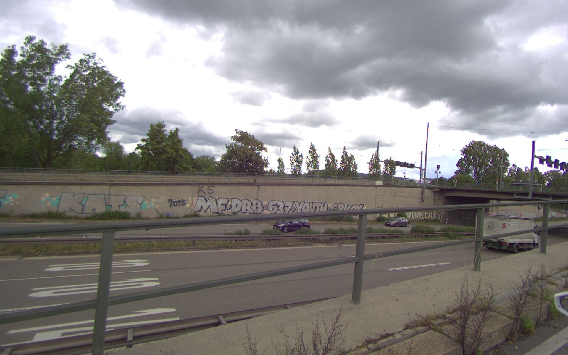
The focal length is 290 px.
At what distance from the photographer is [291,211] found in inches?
1569

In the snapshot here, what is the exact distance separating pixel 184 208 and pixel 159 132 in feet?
46.6

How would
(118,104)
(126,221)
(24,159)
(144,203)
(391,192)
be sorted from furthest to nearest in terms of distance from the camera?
1. (391,192)
2. (118,104)
3. (24,159)
4. (144,203)
5. (126,221)

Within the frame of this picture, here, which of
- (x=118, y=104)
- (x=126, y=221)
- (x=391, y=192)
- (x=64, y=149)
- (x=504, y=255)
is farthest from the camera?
(x=391, y=192)

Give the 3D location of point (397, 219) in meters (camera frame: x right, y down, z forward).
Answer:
(16.68, 5.78, 43.63)

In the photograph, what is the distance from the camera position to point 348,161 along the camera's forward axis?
62.0 m

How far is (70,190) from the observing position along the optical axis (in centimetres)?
2714

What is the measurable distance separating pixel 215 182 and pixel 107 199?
432 inches

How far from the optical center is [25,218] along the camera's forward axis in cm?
2381

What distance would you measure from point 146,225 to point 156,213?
572 centimetres

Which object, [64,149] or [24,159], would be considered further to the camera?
[64,149]

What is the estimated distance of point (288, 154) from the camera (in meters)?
62.0

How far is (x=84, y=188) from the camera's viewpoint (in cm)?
2771

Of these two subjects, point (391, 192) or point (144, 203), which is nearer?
point (144, 203)

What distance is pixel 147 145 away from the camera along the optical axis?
3903 centimetres

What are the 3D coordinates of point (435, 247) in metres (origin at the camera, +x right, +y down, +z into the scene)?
(12.67, 5.53, 24.81)

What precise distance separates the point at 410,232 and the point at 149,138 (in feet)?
114

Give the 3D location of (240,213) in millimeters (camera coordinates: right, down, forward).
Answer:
(-5568, 4009, 35837)

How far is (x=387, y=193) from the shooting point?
166 feet

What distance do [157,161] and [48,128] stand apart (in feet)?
41.2

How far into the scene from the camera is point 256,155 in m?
46.5

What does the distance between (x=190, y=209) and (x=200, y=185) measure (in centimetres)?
283

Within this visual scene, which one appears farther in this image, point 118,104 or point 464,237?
point 118,104
